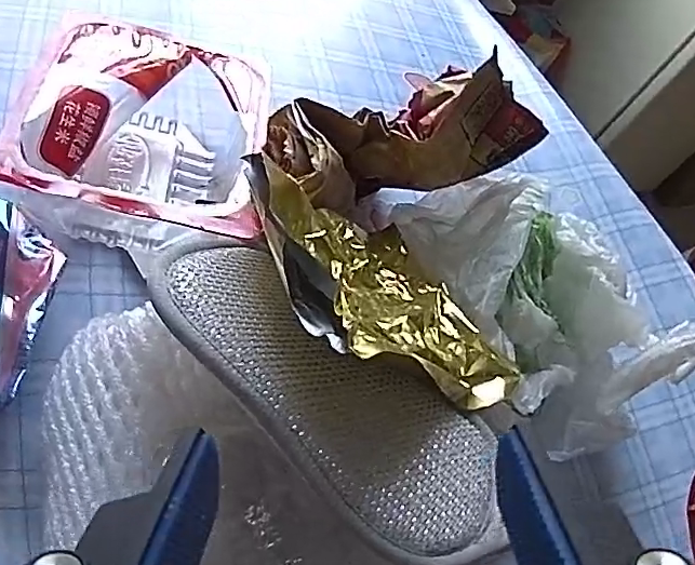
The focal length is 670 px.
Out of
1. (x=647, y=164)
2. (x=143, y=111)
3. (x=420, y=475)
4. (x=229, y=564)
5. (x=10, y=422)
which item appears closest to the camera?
(x=229, y=564)

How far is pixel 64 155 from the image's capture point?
0.28 metres

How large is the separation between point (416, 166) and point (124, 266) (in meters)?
0.15

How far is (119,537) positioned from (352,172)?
26.7 cm

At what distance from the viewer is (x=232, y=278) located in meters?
0.25

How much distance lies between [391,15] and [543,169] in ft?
0.62

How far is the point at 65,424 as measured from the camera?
0.734ft

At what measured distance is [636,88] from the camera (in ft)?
5.26

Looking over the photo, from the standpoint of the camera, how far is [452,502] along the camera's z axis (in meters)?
0.23

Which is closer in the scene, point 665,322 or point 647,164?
point 665,322

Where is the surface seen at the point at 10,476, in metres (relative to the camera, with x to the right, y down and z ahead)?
(-0.138, 0.079, 0.239)

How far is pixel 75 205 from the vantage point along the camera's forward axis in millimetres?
264

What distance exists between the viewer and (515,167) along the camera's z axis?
49.9 centimetres

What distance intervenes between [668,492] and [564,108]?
0.34m

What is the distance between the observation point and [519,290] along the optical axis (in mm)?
351

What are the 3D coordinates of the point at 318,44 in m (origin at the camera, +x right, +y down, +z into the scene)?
(-0.022, -0.179, 0.480)

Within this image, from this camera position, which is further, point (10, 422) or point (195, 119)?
point (195, 119)

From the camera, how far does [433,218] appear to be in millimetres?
362

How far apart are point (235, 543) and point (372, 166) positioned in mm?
200

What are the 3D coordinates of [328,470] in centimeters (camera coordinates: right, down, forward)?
(-0.6, 6.0, 20.8)

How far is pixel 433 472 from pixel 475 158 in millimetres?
184

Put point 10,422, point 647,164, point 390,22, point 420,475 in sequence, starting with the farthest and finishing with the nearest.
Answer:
point 647,164 > point 390,22 > point 10,422 > point 420,475

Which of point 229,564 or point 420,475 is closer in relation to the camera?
point 229,564
